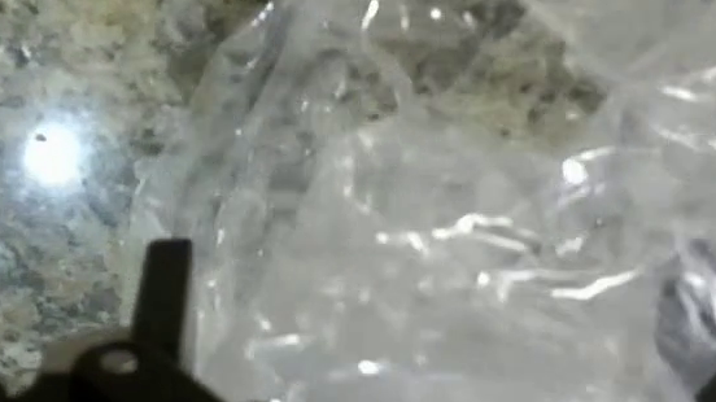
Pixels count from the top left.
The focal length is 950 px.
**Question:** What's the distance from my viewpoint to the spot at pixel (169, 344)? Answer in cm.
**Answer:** 12.5

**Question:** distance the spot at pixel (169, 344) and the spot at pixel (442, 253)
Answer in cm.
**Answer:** 13.0

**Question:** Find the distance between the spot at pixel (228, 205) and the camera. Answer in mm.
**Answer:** 240

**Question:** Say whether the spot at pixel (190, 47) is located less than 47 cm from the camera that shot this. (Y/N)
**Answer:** Y

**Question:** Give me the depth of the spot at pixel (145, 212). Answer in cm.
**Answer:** 24.8

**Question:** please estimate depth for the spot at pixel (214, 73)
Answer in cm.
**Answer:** 21.7

